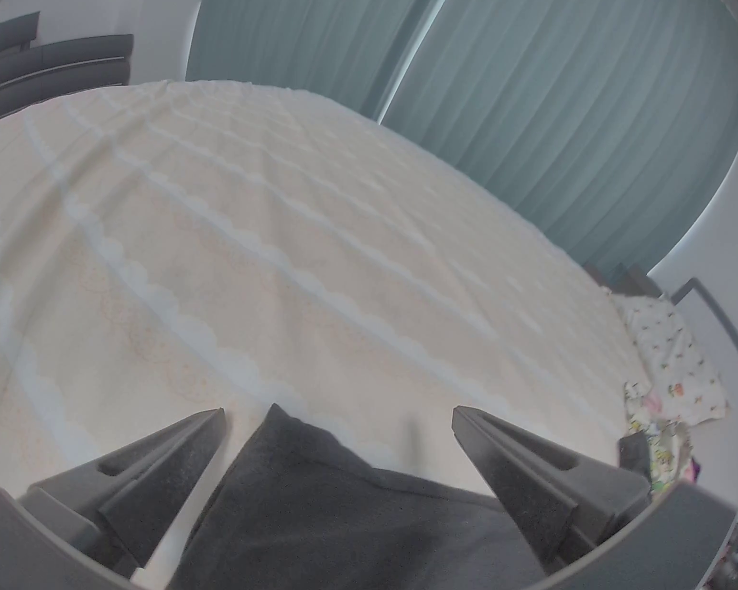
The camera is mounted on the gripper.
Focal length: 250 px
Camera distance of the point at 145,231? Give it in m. 0.124 metres
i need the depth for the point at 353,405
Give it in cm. 12.4 centimetres
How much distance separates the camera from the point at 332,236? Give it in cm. 21.1 centimetres
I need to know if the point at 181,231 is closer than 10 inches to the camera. Yes
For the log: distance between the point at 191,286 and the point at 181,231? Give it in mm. 51 millimetres
